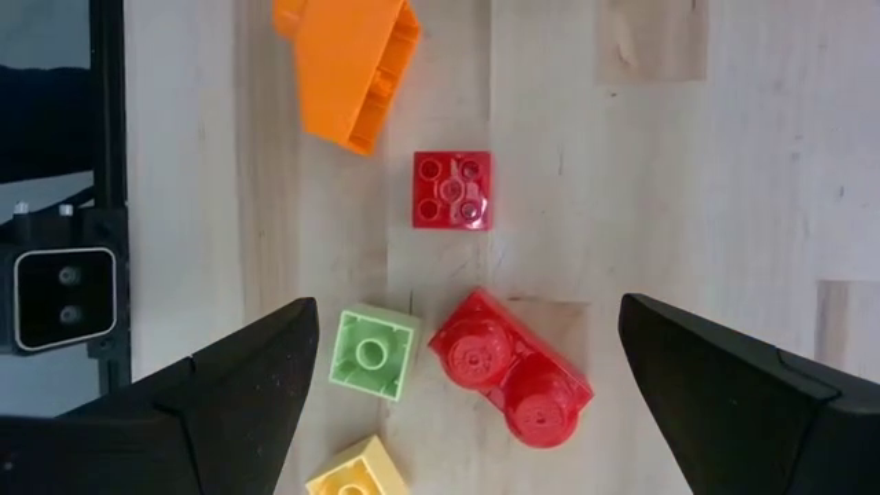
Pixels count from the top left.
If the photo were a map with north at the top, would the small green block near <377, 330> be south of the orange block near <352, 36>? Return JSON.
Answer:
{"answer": "yes"}
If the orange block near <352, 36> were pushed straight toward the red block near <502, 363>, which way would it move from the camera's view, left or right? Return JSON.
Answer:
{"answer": "right"}
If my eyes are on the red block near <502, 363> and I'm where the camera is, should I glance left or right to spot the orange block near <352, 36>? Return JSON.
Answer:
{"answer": "left"}
